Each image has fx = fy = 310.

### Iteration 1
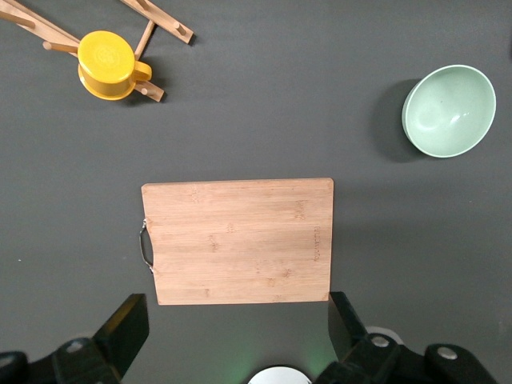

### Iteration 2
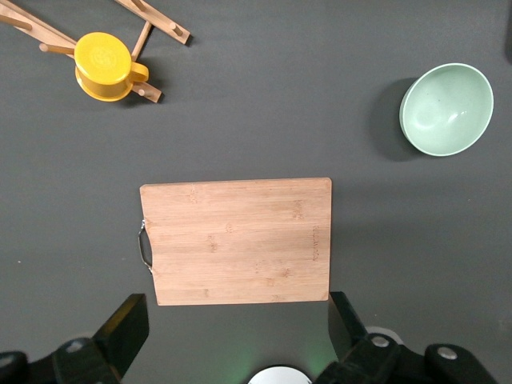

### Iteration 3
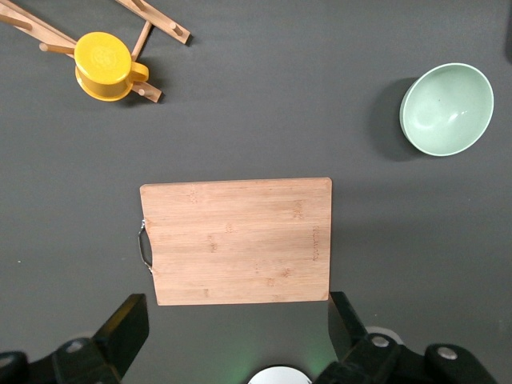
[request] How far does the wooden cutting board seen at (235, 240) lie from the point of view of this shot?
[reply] 56.1 centimeters.
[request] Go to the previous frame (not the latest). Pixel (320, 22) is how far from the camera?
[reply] 47.7 centimeters.
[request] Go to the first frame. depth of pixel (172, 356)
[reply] 64.0 centimeters.
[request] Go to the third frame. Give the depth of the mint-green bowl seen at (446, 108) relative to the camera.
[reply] 50.1 centimeters.
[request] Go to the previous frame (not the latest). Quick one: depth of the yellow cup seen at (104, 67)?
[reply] 39.4 centimeters.
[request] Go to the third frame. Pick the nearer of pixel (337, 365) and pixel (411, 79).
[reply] Pixel (337, 365).
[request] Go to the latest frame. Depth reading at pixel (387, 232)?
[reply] 56.8 centimeters.
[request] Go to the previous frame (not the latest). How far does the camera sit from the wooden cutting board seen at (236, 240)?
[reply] 56.1 centimeters.
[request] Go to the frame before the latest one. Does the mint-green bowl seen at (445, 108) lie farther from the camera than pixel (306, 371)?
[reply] No.
